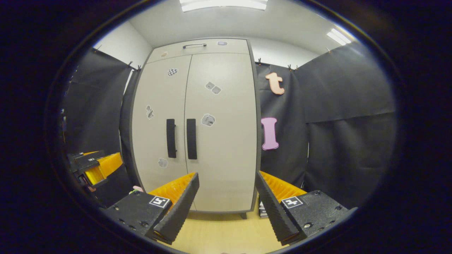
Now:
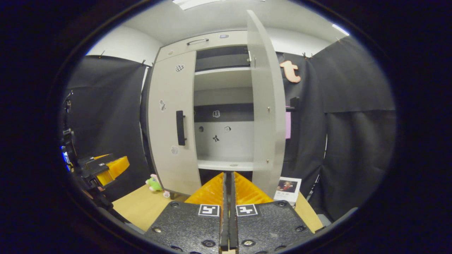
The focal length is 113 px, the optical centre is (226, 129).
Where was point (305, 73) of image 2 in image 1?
[289, 86]
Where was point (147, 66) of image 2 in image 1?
[132, 68]
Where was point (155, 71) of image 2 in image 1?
[144, 73]
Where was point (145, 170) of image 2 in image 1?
[126, 181]
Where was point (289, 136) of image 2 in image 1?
[273, 146]
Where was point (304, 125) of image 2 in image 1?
[287, 135]
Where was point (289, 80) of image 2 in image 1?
[273, 92]
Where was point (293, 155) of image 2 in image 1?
[278, 163]
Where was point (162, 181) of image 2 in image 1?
hidden
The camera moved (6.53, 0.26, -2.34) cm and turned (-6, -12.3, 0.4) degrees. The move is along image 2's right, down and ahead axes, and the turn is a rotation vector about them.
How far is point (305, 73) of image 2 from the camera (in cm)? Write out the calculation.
In image 1: (289, 86)
Lens distortion: too large to triangulate
Estimated depth ≈ 74.9 cm
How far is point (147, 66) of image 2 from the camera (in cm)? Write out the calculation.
In image 1: (132, 68)
Lens distortion: too large to triangulate
Estimated depth ≈ 87.5 cm
